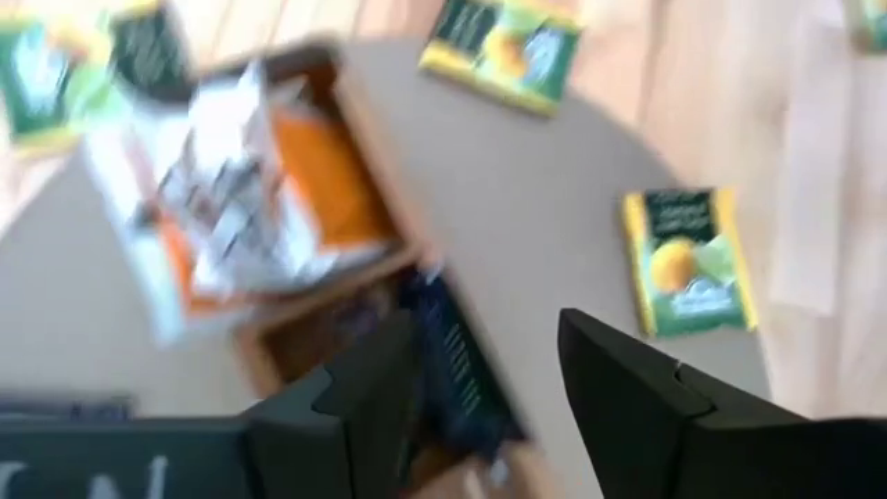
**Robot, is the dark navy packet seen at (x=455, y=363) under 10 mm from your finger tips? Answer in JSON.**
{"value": false}

